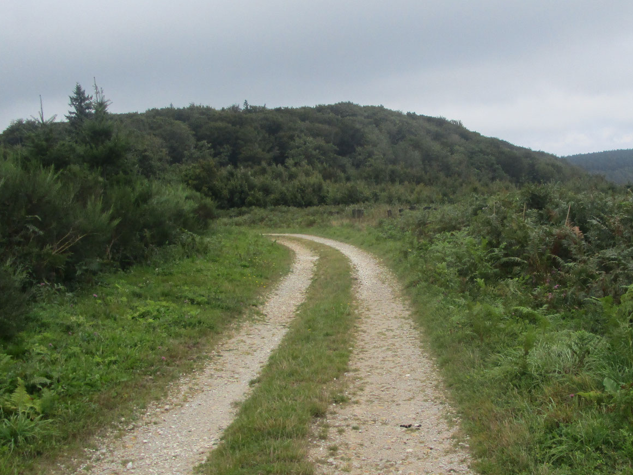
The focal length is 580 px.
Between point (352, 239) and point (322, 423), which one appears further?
point (352, 239)

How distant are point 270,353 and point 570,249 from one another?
585cm

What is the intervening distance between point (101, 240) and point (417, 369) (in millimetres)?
8447

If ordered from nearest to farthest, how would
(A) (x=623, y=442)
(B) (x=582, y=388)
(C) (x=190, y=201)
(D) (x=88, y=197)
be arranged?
(A) (x=623, y=442) < (B) (x=582, y=388) < (D) (x=88, y=197) < (C) (x=190, y=201)

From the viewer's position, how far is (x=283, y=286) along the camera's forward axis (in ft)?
51.6

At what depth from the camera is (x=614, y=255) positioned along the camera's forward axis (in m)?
8.51

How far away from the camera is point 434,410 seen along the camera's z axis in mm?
6394

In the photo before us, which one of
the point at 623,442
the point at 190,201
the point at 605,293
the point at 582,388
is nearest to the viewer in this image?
the point at 623,442

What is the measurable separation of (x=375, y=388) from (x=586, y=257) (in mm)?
4950

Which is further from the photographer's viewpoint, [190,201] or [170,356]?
[190,201]

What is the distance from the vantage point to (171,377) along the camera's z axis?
7913 mm

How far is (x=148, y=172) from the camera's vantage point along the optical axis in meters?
27.2

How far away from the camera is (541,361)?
6400mm

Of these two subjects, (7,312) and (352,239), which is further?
(352,239)

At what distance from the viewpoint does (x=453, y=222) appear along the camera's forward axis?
66.6ft

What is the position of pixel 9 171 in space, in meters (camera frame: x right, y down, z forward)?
(-5.58, -1.18, 11.57)

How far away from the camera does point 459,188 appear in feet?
192

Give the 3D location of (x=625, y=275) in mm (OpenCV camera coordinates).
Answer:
(4552, 561, 8037)

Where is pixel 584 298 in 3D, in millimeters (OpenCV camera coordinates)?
(4103, 945, 8419)

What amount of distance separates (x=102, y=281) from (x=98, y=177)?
3814 millimetres

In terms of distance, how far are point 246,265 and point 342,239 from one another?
13.8 m

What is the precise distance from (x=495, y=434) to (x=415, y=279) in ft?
29.9

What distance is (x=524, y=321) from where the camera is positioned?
872 centimetres
